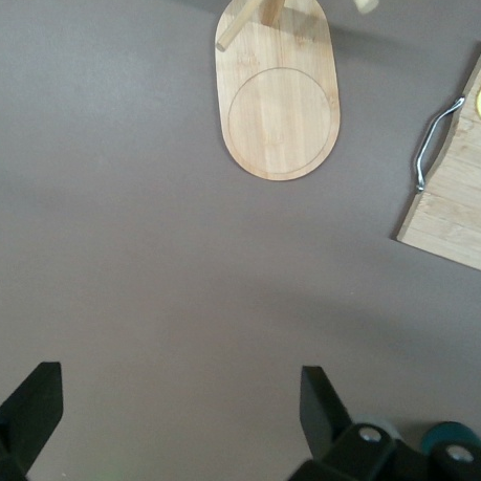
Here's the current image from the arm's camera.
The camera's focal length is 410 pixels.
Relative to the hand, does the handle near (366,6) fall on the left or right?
It's right for the handle near (366,6).
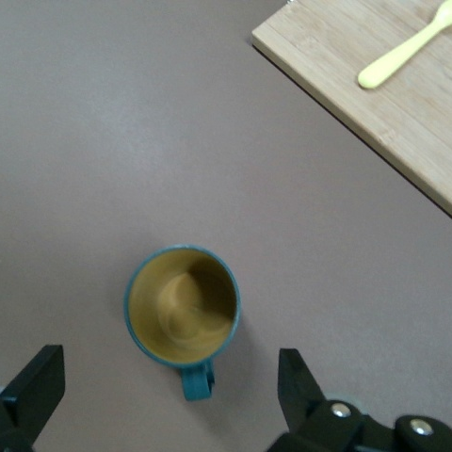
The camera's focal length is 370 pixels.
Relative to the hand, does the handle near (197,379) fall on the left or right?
It's right for the handle near (197,379).
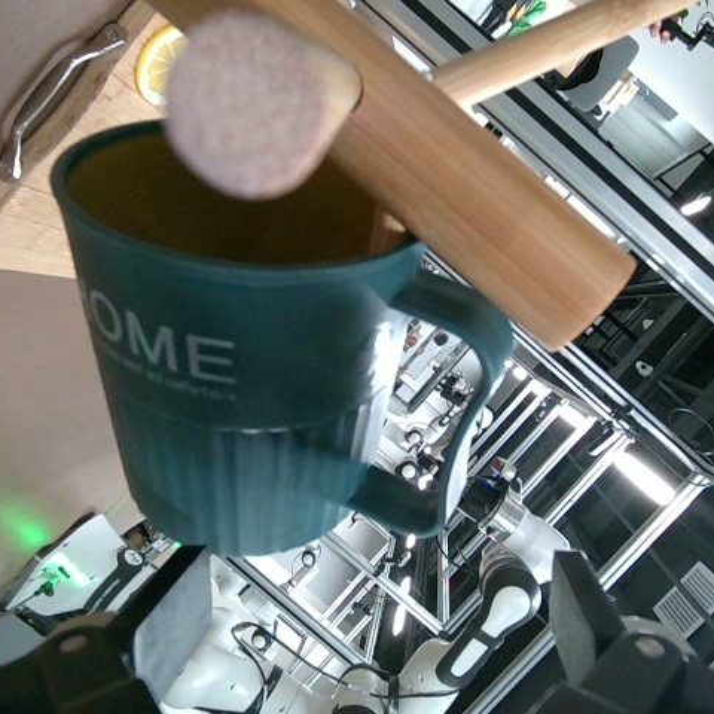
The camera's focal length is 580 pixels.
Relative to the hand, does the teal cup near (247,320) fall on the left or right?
It's left for the teal cup near (247,320).
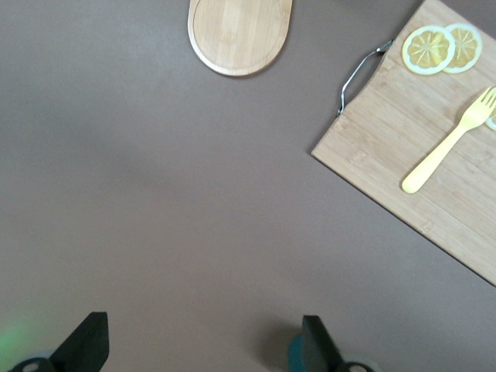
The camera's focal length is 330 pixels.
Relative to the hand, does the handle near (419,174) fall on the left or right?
It's right for the handle near (419,174).
